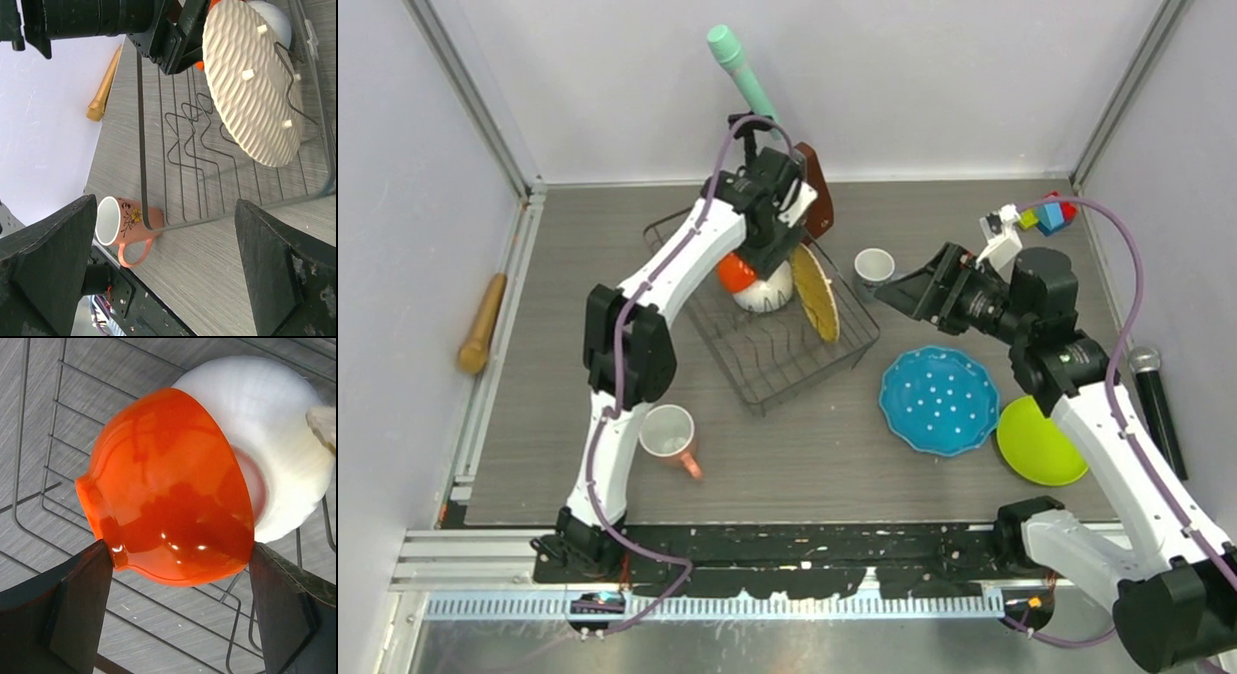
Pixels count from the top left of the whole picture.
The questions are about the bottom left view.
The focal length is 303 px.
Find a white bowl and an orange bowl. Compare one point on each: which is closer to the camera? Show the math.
White bowl: pixel (269, 423), depth: about 14.3 cm
Orange bowl: pixel (168, 492), depth: about 11.7 cm
Depths: 11.7 < 14.3
Closer: orange bowl
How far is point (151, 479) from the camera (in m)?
0.118
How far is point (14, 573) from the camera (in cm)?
39.1
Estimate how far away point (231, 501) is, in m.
0.119
